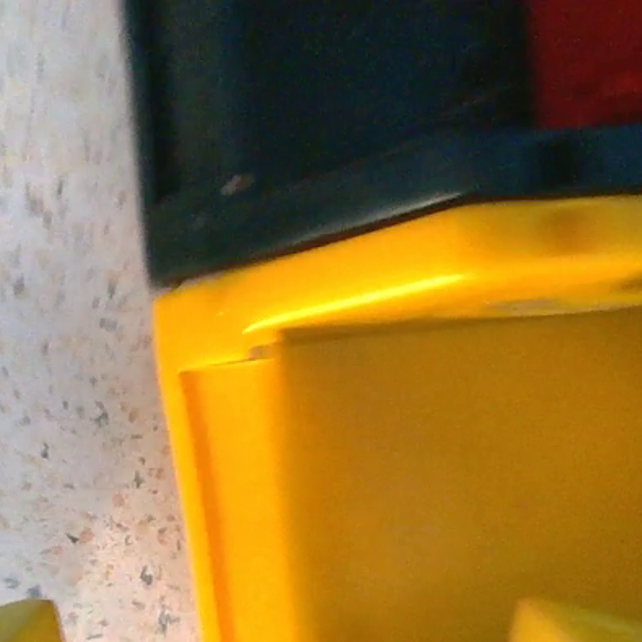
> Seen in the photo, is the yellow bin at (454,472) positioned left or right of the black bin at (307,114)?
Right.
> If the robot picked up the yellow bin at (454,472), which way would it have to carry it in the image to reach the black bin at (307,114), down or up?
Up.
